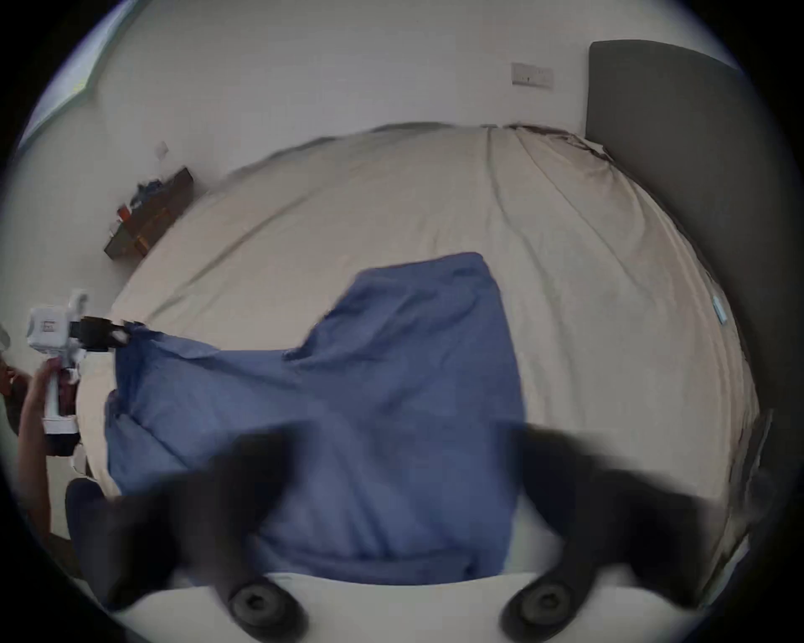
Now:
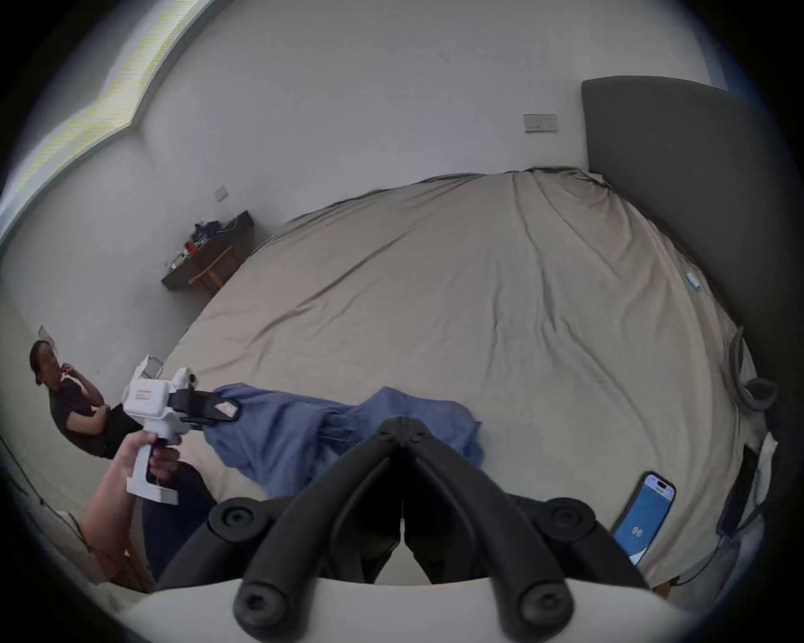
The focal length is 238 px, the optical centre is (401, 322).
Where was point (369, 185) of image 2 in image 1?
[315, 132]
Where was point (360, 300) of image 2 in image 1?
[232, 288]
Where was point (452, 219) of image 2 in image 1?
[391, 169]
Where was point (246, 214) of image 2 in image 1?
[185, 170]
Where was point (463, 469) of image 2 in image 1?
on the gripper
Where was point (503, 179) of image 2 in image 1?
[475, 131]
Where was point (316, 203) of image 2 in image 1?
[256, 155]
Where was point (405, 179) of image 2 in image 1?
[357, 126]
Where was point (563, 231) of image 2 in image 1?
[551, 199]
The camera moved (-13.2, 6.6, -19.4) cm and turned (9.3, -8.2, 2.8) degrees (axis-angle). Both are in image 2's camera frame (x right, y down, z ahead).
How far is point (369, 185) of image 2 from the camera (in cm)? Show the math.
Match in image 1: (315, 132)
Lens distortion: too large to triangulate
Depth by eye ≈ 123.5 cm
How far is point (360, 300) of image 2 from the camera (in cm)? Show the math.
Match in image 1: (232, 288)
Lens distortion: too large to triangulate
Depth by eye ≈ 56.4 cm
